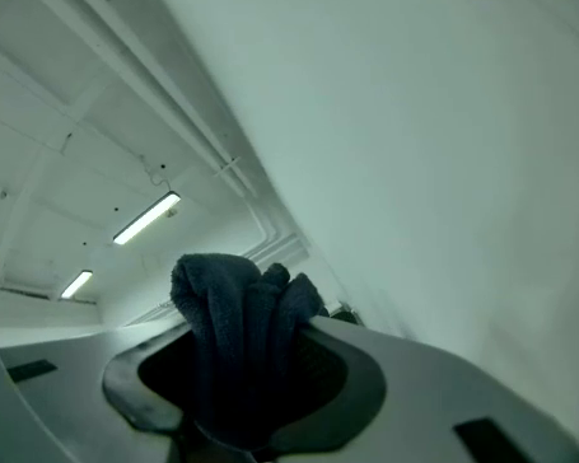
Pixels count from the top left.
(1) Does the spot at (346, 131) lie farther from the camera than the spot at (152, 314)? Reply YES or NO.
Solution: NO
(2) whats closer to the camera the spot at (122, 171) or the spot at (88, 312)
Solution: spot at (122, 171)
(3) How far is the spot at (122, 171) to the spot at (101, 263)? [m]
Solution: 2.45
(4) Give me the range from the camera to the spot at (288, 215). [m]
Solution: 3.21
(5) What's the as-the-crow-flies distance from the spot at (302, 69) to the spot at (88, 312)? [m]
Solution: 6.38
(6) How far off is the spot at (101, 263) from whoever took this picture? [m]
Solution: 2.79
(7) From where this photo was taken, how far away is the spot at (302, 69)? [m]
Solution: 0.27
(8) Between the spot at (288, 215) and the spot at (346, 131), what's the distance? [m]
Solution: 2.91
